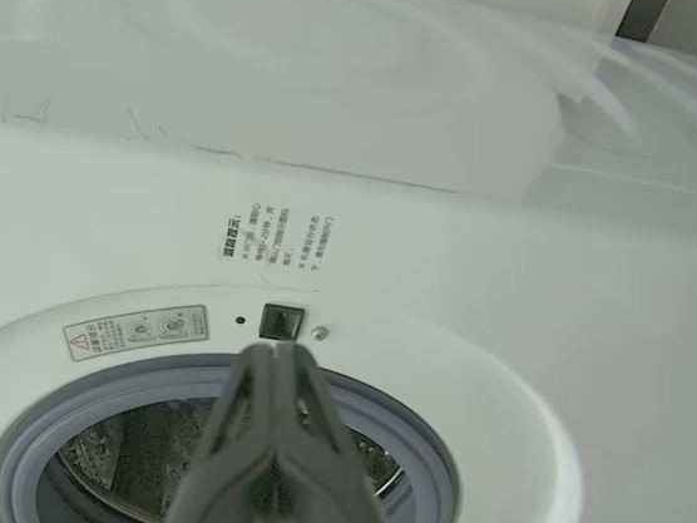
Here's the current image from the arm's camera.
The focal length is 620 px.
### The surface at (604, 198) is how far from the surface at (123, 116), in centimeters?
23.3 cm.

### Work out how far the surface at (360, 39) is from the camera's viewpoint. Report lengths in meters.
0.490 m.

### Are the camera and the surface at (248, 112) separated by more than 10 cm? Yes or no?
Yes.

